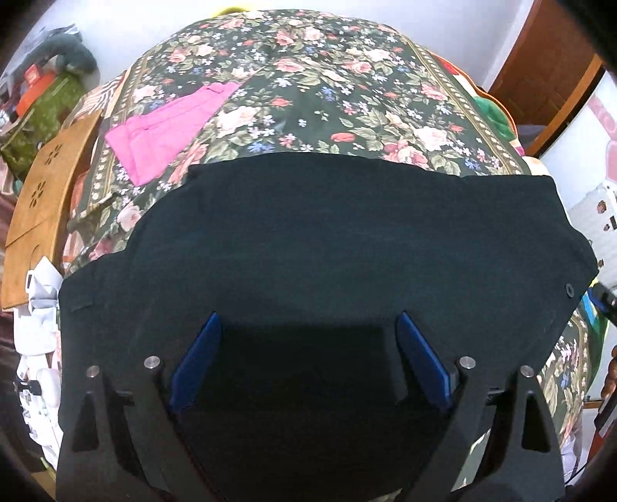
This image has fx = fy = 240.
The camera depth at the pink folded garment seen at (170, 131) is 11.5 inches.
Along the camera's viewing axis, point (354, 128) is 10.4 inches out.
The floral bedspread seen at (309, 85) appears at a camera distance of 10.2 inches.
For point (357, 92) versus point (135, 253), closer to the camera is point (135, 253).
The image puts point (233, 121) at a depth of 9.5 inches.
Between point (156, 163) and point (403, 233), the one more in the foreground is point (403, 233).
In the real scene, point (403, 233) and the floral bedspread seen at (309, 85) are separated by 9.5 inches, point to point.
